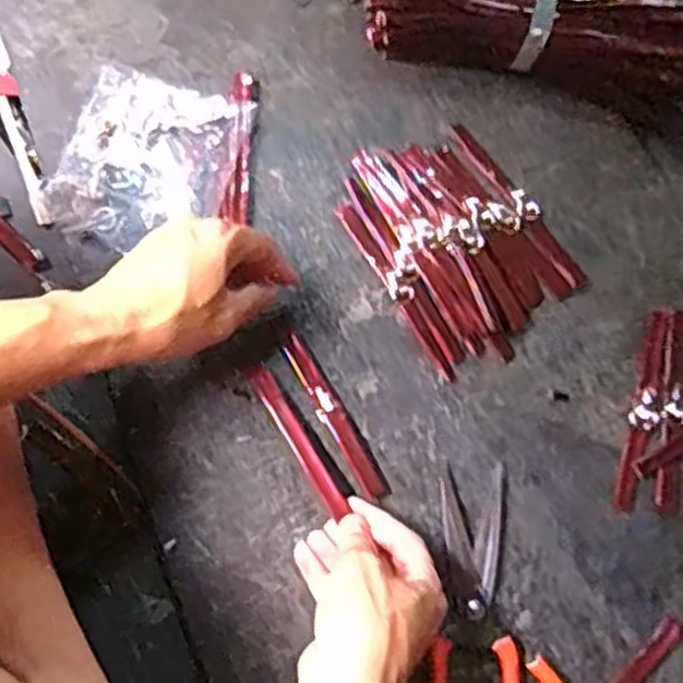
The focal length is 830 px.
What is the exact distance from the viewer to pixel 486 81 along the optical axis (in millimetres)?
625

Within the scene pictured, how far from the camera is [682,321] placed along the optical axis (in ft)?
2.02

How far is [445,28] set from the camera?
61.3 cm

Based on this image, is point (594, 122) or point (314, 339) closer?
point (314, 339)

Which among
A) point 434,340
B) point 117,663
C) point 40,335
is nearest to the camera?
point 40,335

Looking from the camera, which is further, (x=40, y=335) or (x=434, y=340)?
(x=434, y=340)

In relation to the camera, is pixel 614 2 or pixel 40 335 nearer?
pixel 40 335

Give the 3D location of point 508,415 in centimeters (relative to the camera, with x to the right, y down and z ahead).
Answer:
(10.9, 4.9, 58.3)

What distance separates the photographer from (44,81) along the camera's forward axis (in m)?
0.58

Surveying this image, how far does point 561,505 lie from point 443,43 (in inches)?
13.16

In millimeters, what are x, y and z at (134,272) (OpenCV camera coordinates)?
(-117, -39, 454)

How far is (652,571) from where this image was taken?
1.898 feet

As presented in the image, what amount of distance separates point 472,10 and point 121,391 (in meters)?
0.37

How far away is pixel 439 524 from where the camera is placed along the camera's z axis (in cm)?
55.5

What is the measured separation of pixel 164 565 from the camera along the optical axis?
0.52 meters

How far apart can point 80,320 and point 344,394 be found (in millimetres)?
216

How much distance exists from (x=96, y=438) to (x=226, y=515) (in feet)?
0.33

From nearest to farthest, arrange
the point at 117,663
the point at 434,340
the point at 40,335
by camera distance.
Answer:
the point at 40,335
the point at 117,663
the point at 434,340

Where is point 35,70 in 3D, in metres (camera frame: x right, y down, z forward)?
(-0.225, -0.200, 0.580)

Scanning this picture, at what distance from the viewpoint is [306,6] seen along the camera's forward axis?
629 millimetres

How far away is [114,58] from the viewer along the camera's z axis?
1.924 ft

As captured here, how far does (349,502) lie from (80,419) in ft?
0.61

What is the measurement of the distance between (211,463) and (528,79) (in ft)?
1.17
